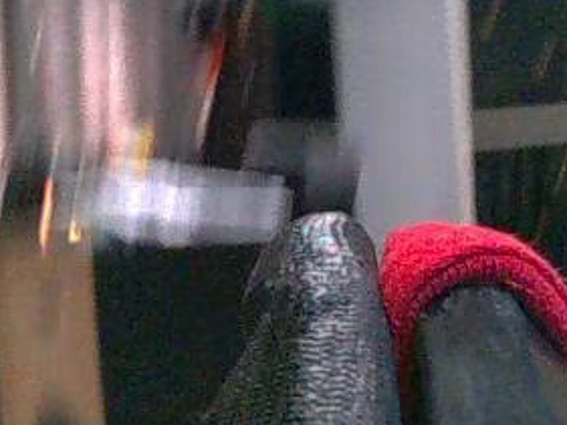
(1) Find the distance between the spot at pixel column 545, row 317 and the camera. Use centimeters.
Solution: 7.4 centimeters
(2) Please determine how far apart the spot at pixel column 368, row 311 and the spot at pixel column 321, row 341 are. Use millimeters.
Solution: 6 millimeters
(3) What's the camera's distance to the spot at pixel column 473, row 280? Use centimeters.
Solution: 7.5 centimeters
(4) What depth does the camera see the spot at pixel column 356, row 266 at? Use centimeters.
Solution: 7.5 centimeters
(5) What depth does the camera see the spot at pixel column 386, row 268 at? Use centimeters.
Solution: 8.0 centimeters
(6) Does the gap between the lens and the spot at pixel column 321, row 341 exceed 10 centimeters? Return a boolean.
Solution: false
